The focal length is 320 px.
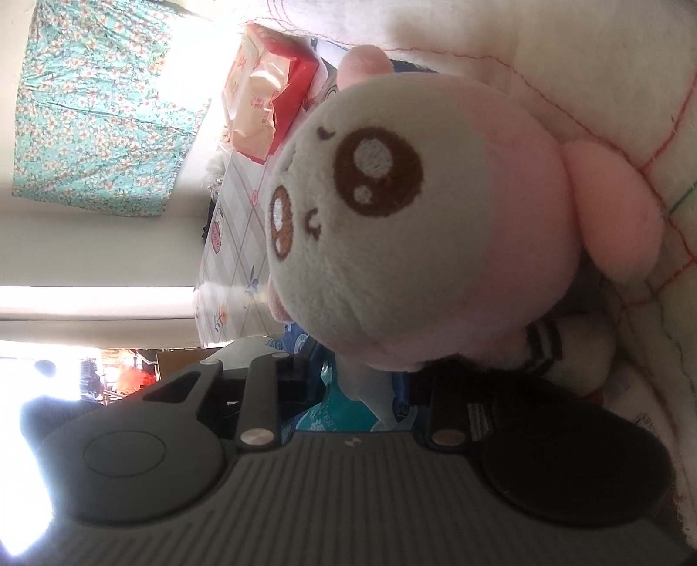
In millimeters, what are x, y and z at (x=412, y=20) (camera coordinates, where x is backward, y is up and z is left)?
(-94, 90, -22)

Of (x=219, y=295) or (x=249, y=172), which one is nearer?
(x=249, y=172)

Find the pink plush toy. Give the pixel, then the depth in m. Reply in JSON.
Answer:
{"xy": [417, 227], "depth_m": 0.055}

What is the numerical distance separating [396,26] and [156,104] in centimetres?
177.0

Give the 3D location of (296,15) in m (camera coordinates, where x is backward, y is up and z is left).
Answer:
(-0.147, 0.146, 0.033)

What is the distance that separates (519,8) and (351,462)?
11.1 cm

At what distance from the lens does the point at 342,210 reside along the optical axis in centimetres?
6.1

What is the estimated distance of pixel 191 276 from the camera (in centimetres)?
166.7

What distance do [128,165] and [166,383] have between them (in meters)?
1.930

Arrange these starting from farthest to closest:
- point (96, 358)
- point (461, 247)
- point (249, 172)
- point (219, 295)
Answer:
point (96, 358)
point (219, 295)
point (249, 172)
point (461, 247)

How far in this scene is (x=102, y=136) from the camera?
126.6 cm

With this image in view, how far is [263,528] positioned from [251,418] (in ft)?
0.095

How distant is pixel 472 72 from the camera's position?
0.304 feet

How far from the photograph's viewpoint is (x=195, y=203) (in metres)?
1.895

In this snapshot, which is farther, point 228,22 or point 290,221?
point 228,22

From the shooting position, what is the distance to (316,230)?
0.211ft

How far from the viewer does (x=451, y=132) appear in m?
0.054

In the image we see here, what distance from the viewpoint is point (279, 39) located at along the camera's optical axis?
236 mm
